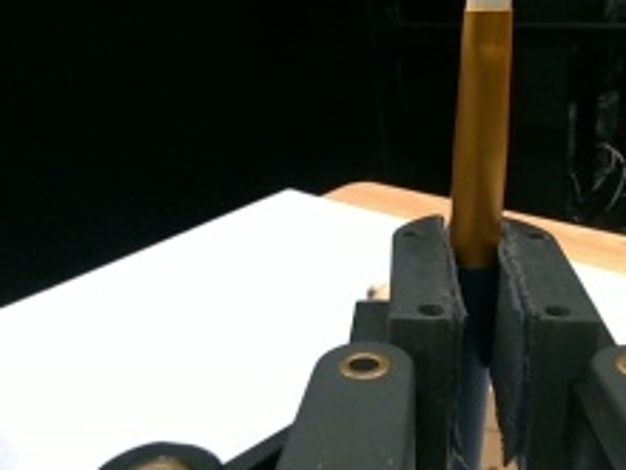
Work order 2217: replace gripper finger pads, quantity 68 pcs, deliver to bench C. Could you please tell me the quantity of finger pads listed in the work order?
The work order lists a quantity of 68 pcs.
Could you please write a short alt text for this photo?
A dark robotic gripper holds a slender brown and dark object upright over a white surface.
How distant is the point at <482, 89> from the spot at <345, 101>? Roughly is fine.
1.5 metres
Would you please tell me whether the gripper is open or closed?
Closed around an object
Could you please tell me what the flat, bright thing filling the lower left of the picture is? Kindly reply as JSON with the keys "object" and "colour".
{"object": "flat work surface", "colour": "white"}
